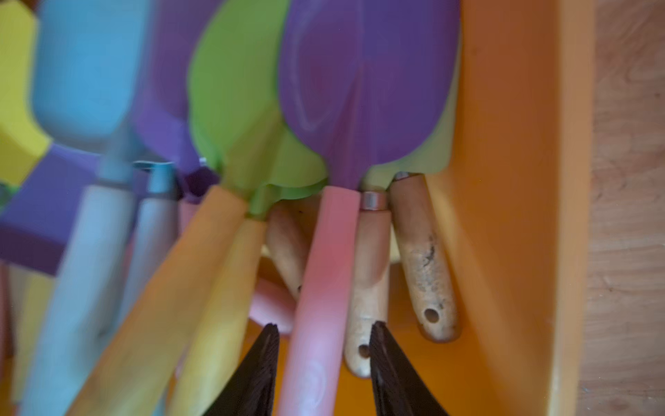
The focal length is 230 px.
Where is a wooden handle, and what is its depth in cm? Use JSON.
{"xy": [414, 220], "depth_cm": 11.4}
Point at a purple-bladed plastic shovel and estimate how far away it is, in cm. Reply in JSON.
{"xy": [368, 55], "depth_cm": 9.3}
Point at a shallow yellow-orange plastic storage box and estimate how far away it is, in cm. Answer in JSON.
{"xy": [511, 191], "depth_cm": 7.6}
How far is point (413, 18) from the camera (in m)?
0.09
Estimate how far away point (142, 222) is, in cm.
11.7
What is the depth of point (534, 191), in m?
0.07
